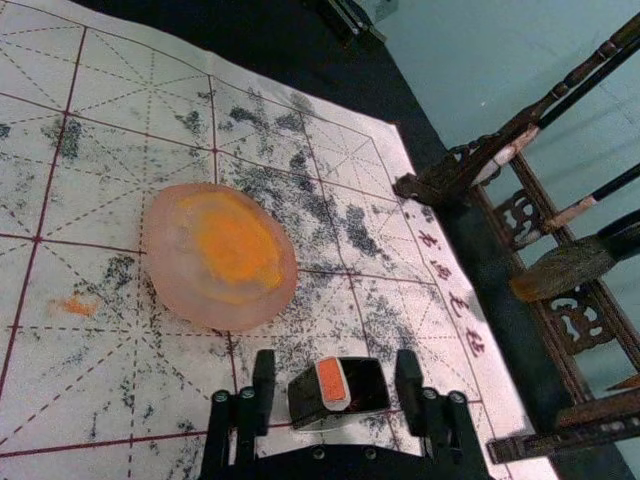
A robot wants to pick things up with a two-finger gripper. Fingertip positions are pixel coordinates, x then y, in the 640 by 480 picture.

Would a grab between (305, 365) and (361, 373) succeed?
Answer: No

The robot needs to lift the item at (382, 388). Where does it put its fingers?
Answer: [[327, 342], [347, 444]]

